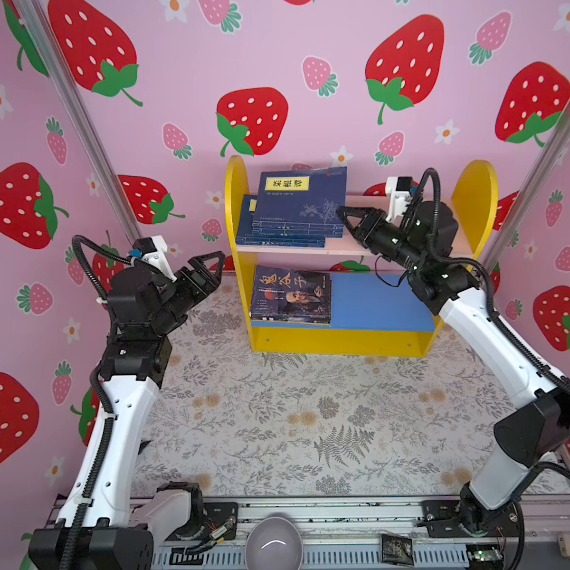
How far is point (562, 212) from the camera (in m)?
0.911
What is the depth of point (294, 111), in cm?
87.4
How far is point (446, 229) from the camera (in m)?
0.524
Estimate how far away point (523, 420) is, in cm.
46.1
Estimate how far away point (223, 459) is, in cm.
84.5
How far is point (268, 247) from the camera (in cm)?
71.7
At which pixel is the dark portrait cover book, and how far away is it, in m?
(280, 294), 0.933 m
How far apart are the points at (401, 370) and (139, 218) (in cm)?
93.2
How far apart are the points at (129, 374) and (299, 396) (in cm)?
54.1
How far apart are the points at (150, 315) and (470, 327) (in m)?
0.483
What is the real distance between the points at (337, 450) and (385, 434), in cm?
13.1
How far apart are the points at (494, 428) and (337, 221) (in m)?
0.447
